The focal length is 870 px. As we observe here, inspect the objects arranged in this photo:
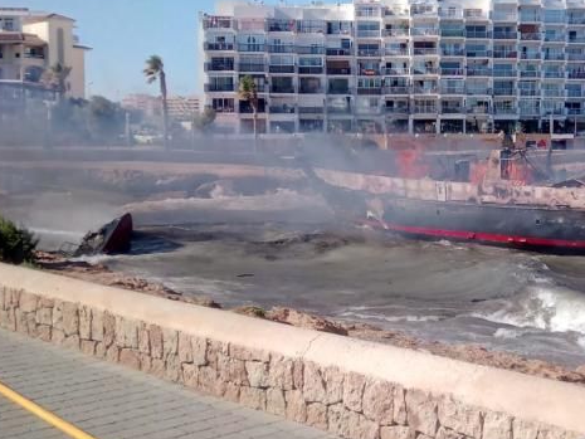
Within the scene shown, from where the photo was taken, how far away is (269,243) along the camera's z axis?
30.9 metres

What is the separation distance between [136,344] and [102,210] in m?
35.5

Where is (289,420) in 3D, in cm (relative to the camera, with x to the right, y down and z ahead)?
(-1, 124, 545)

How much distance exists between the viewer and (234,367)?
19.3 feet

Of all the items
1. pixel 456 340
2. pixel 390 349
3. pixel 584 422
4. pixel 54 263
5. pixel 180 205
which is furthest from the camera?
pixel 180 205

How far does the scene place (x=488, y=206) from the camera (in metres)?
29.3

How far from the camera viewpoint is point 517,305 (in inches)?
709

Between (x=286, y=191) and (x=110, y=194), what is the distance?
9658 millimetres

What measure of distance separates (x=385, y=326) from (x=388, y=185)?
1878cm

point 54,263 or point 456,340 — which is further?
point 54,263

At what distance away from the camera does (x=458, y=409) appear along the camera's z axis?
4329mm

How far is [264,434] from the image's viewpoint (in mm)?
5258

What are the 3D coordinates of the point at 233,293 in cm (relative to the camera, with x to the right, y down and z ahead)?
(-130, 167, 2007)

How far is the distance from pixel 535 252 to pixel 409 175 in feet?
32.6

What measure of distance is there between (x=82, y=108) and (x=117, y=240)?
171 feet

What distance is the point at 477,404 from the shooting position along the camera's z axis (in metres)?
4.23

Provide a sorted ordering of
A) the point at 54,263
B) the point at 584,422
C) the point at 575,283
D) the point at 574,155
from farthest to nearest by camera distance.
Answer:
the point at 574,155, the point at 575,283, the point at 54,263, the point at 584,422

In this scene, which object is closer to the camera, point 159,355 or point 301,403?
point 301,403

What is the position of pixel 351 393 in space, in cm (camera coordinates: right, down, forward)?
(34, 98, 496)

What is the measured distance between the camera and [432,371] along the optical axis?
14.8ft

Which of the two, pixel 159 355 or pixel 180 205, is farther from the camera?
pixel 180 205

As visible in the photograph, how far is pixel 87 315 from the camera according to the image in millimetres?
7455

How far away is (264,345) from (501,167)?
88.4 ft
